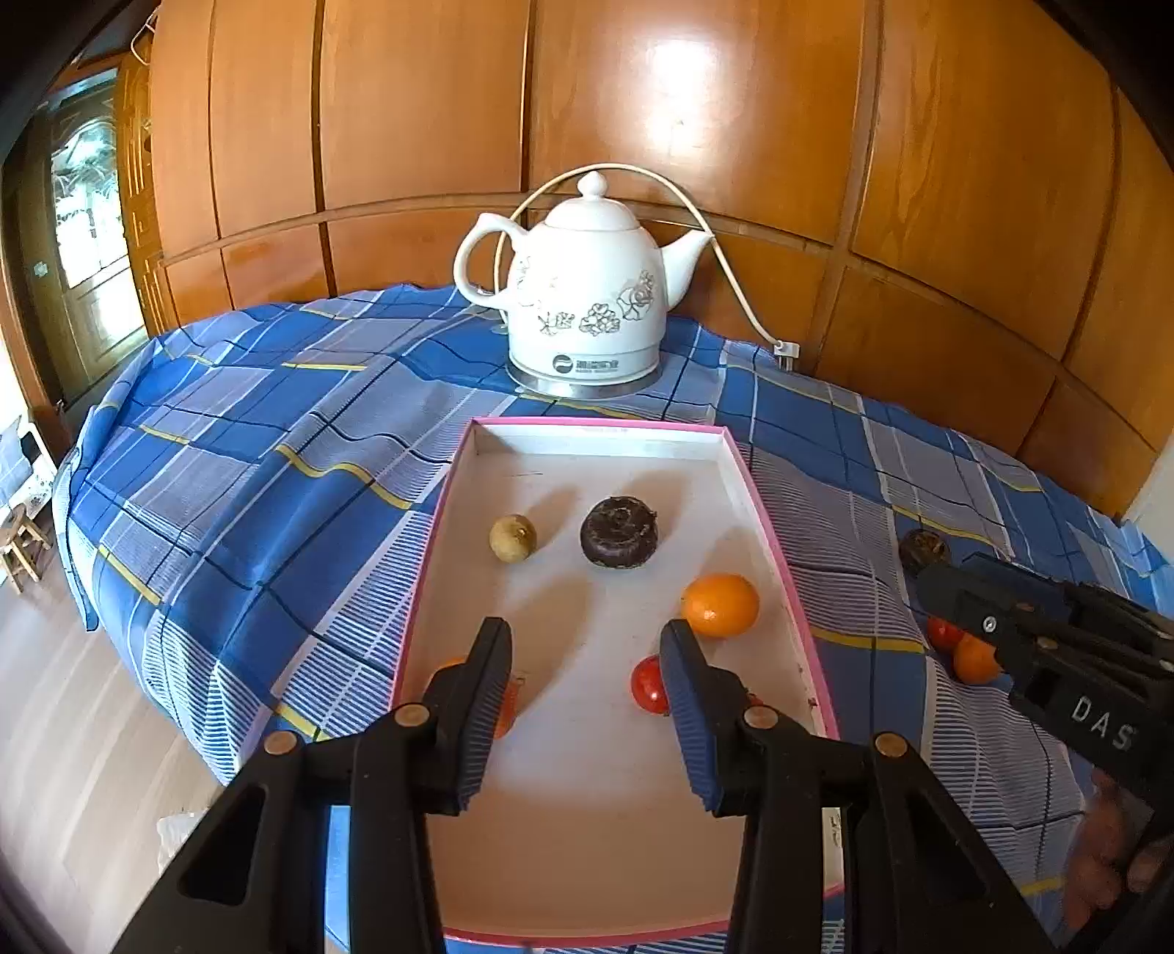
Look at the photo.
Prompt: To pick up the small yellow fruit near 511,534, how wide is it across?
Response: 2.6 cm

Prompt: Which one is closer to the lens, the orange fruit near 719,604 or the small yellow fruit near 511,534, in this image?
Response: the orange fruit

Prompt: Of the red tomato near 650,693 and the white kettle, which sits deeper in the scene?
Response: the white kettle

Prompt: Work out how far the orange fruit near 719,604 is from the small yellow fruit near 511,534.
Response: 11.4 cm

